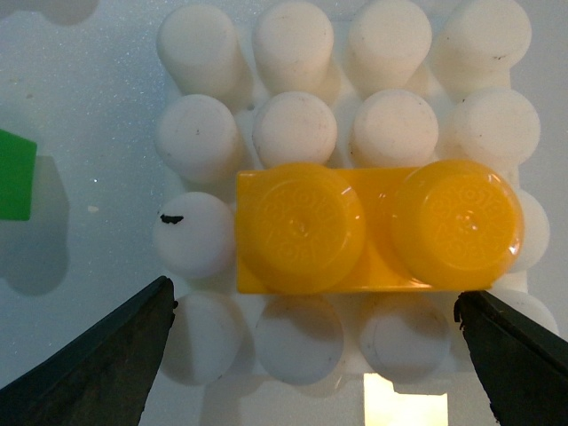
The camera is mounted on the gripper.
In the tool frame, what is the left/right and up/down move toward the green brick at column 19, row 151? Left by 105 millimeters and up by 26 millimeters
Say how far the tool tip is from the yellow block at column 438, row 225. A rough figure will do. 43 millimeters
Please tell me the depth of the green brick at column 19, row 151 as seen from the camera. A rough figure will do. 128 millimeters
